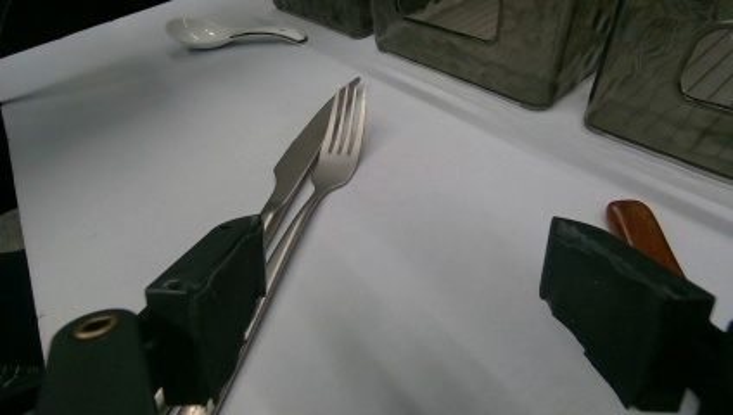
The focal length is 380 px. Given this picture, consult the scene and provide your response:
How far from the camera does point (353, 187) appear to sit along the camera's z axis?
195 mm

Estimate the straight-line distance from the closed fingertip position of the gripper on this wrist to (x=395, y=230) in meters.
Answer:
0.059

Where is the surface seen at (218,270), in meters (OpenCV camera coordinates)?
(-0.027, 0.012, 0.070)

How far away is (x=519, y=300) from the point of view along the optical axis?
13.9 centimetres

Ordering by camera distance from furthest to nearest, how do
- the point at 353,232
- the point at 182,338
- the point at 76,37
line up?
the point at 76,37 → the point at 353,232 → the point at 182,338

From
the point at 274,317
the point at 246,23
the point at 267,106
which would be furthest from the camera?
the point at 246,23

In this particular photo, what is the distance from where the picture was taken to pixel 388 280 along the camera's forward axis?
0.506ft

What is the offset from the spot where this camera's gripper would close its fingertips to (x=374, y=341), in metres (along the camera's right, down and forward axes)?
(-0.006, 0.043, 0.025)

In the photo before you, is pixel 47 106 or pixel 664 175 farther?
pixel 47 106

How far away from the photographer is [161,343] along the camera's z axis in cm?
6.4

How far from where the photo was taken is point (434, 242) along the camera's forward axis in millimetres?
163

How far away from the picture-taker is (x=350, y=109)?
0.236 m

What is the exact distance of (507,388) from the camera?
120 millimetres

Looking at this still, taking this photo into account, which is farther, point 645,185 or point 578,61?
point 578,61

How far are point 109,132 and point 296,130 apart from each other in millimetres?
151

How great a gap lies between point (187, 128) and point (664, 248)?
0.274 meters

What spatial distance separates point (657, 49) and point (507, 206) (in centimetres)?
8.8

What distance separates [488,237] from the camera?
0.160 metres

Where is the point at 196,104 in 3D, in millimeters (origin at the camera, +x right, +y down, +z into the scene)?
(-129, -78, 284)

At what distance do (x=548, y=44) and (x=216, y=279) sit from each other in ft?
0.638

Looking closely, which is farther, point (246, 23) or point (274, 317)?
point (246, 23)

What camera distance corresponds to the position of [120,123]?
28.4 centimetres

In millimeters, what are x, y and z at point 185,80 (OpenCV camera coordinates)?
(-153, -108, 317)

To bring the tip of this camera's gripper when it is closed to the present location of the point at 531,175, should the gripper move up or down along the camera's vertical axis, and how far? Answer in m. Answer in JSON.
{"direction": "up", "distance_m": 0.022}

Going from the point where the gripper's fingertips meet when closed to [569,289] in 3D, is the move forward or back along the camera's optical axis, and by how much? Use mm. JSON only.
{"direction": "back", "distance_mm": 29}

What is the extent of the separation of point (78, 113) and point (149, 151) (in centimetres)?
11.6

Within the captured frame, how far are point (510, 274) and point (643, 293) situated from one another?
8.6cm
